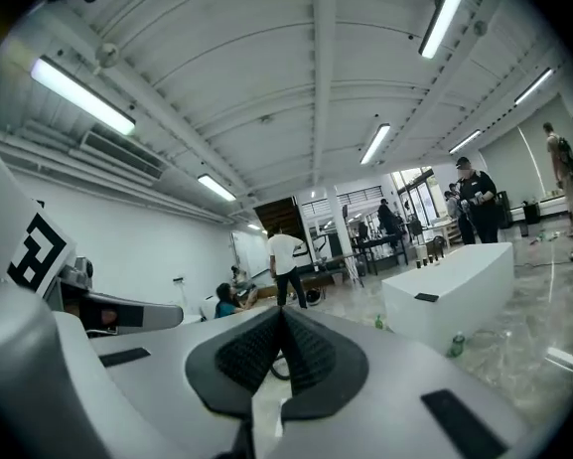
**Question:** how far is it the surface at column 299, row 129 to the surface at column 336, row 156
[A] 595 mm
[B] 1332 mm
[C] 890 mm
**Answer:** [B] 1332 mm

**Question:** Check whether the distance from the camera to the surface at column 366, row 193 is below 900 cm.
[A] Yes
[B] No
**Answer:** [A] Yes

